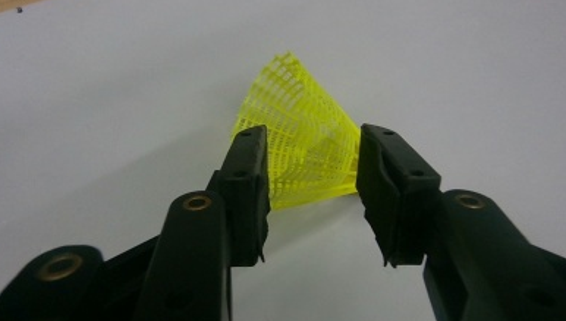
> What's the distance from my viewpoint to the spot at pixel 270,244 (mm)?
145 millimeters
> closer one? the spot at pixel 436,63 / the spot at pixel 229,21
The spot at pixel 229,21
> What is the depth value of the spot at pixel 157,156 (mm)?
144 millimeters
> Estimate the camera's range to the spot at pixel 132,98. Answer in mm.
148 millimeters
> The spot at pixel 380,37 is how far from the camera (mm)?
191 millimeters
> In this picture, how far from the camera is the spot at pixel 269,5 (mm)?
178 millimeters
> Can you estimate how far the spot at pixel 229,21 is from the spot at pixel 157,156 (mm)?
81 millimeters
